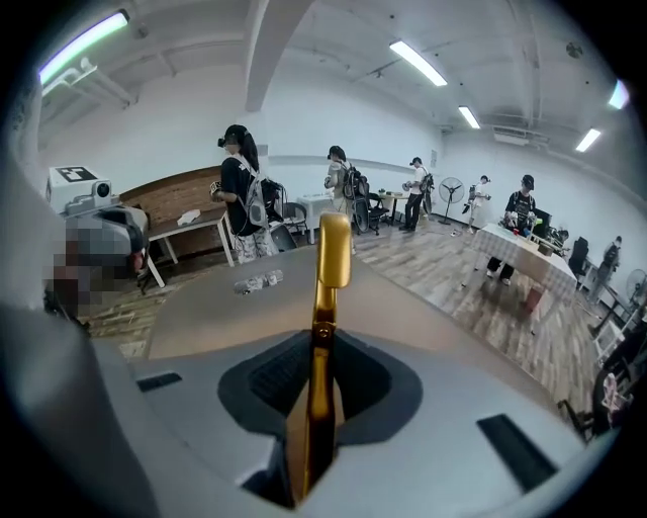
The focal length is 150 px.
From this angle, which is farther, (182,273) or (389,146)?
(389,146)

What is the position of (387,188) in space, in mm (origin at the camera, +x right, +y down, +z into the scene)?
(1654, -1728, 3504)

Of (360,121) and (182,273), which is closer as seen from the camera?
(182,273)

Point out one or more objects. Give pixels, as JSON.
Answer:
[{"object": "gold hanger", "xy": [321, 334]}]

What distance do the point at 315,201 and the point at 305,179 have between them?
1.856 ft

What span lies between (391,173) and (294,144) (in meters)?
2.470

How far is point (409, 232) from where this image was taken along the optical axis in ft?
10.581

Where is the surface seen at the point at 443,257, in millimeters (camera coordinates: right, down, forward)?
(2063, 14, 2201)

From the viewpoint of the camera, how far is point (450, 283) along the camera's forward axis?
161.4 centimetres

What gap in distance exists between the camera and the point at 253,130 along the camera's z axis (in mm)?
1655

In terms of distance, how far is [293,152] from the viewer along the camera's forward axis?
2.255m

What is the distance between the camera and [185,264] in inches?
80.44

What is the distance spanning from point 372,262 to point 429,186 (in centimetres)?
237.6

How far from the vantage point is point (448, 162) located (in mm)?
3655

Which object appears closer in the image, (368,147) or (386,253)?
(386,253)

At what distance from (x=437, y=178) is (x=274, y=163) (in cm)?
519.9

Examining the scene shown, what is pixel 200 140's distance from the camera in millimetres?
1526

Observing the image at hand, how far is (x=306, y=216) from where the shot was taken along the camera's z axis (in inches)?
103.54
